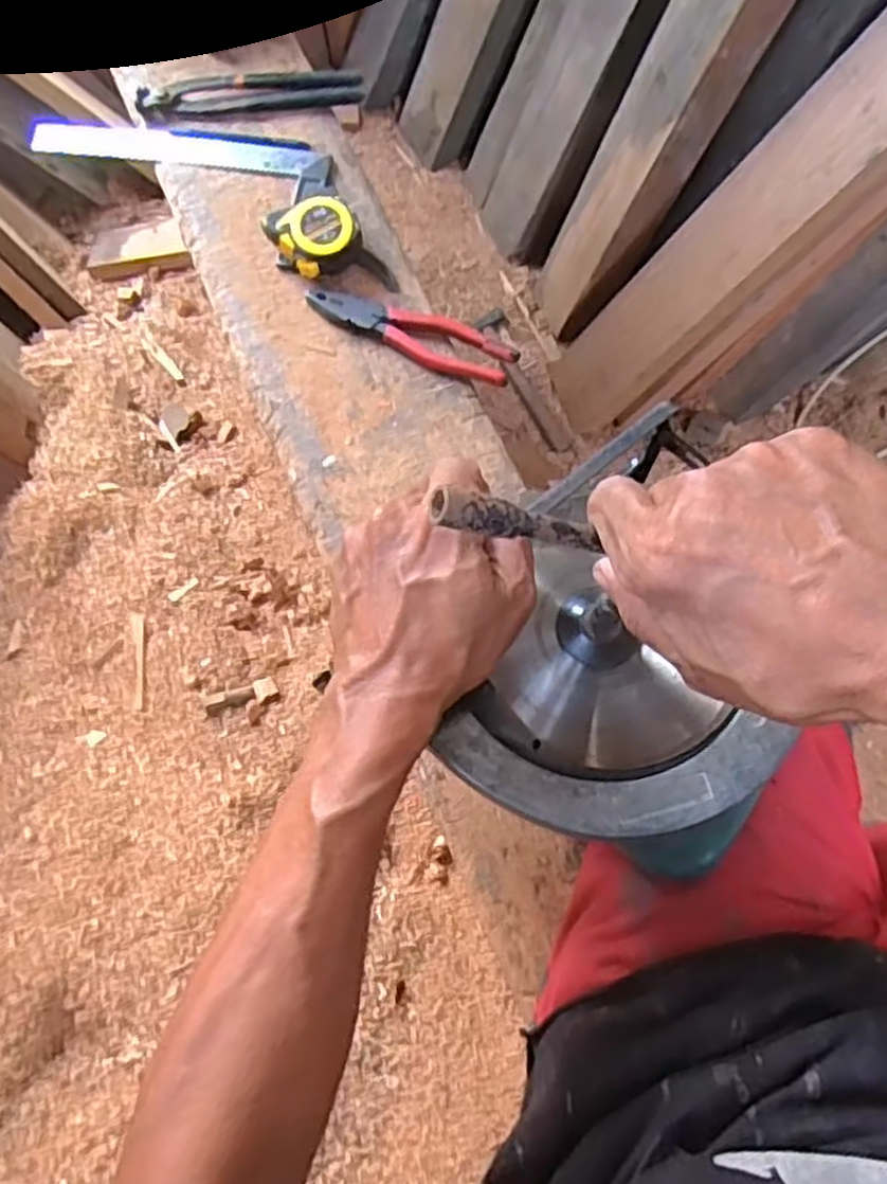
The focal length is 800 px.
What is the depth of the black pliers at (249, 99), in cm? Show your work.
Edges: (135, 102), (364, 89)
True size across the view ~ 22.4 cm
Apparent size = sqrt((364 - 135)**2 + (102 - 89)**2) = 229 px
Distance = focal length * true size / apparent size = 800 * 22.4 / 229 = 78.3 cm
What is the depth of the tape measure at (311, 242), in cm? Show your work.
Edges: (278, 254), (357, 219)
True size across the view ~ 7.8 cm
Apparent size = sqrt((357 - 278)**2 + (254 - 219)**2) = 86 px
Distance = focal length * true size / apparent size = 800 * 7.8 / 86 = 72.6 cm
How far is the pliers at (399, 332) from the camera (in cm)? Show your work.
Edges: (305, 299), (505, 373)
True size across the view ~ 18.6 cm
Apparent size = sqrt((505 - 305)**2 + (373 - 299)**2) = 213 px
Distance = focal length * true size / apparent size = 800 * 18.6 / 213 = 69.9 cm
